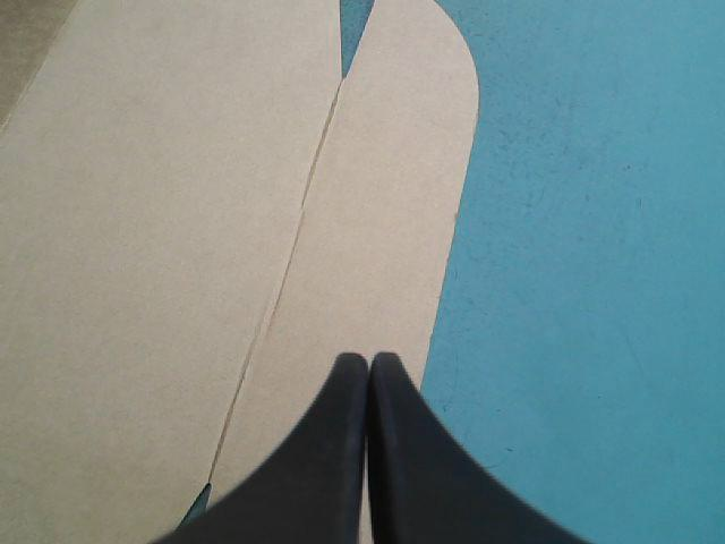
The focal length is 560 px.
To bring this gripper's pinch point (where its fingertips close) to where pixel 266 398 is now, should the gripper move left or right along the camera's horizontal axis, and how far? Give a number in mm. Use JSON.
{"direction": "left", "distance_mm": 54}

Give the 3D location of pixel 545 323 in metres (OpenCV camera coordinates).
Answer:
(0.116, 0.049, 0.353)

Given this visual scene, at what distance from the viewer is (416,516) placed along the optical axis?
0.064 meters

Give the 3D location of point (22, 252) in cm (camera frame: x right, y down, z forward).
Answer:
(-19.6, 0.4, 32.6)

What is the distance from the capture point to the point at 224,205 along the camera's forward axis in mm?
354

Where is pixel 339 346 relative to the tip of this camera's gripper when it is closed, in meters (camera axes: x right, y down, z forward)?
(-0.014, 0.027, 0.208)

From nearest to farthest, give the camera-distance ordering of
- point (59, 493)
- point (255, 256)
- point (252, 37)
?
point (59, 493)
point (255, 256)
point (252, 37)

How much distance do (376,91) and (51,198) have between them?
8.74 inches

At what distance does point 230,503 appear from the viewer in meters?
0.067

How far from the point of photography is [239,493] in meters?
0.070

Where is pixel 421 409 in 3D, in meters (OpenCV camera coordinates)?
(0.010, 0.028, 0.094)

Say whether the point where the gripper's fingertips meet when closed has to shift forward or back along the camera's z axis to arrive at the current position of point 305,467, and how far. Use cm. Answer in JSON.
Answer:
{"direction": "back", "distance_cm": 4.6}

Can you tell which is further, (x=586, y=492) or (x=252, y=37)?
(x=252, y=37)

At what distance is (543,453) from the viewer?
12.80 inches

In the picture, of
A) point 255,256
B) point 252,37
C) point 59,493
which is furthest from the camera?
point 252,37

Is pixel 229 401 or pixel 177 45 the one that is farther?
pixel 177 45

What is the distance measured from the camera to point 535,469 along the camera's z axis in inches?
12.65

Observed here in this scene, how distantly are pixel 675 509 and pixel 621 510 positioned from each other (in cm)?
3.4

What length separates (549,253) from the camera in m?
0.371

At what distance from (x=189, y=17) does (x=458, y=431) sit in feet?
1.084

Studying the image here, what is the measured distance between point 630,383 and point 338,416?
311 millimetres

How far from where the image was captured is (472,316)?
34.8 centimetres

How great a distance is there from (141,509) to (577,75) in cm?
40.5

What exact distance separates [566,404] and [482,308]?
0.243ft

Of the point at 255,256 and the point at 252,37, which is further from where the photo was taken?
the point at 252,37

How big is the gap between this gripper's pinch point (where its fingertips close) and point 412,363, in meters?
0.216

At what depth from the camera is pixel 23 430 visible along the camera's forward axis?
29.3 cm
